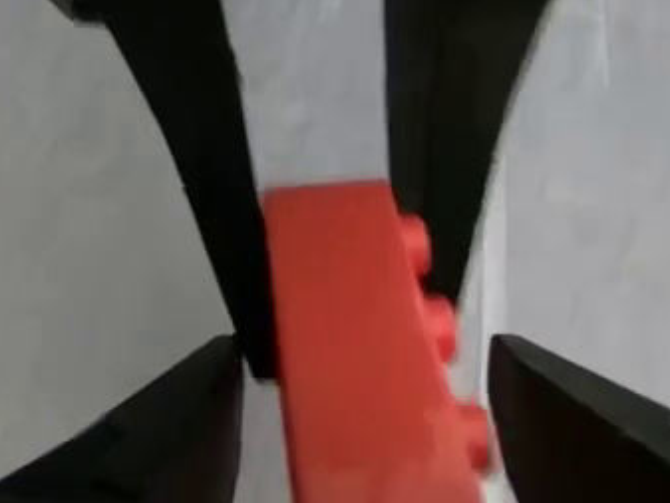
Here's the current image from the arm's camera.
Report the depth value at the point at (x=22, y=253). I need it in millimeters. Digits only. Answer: 244
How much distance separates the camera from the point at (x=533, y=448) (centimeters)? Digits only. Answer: 9.1
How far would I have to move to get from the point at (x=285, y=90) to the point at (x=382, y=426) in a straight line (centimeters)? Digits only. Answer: 24.5
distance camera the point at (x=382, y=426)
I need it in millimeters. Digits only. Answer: 71
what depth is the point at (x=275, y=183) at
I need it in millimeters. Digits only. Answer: 270
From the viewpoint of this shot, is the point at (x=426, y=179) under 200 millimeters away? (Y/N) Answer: Y.
